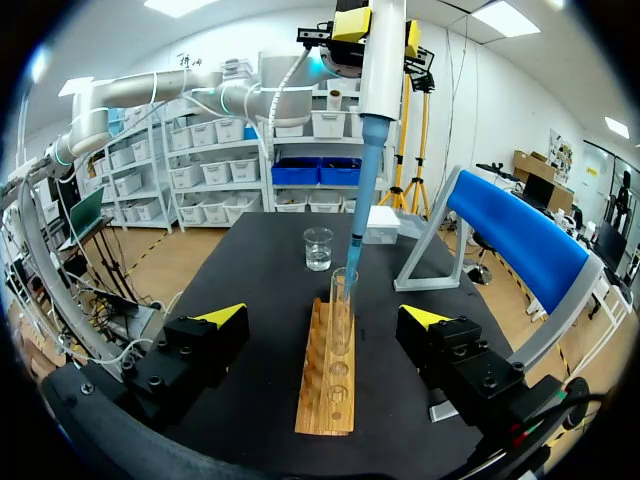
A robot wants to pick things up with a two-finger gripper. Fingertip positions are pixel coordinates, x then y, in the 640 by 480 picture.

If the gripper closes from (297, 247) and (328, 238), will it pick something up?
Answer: No

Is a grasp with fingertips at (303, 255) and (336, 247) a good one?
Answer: Yes

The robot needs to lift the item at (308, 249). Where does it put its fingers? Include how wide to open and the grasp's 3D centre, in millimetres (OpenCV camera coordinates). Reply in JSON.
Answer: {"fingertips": [[300, 252], [336, 250]], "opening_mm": 79, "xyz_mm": [-12, 38, 464]}

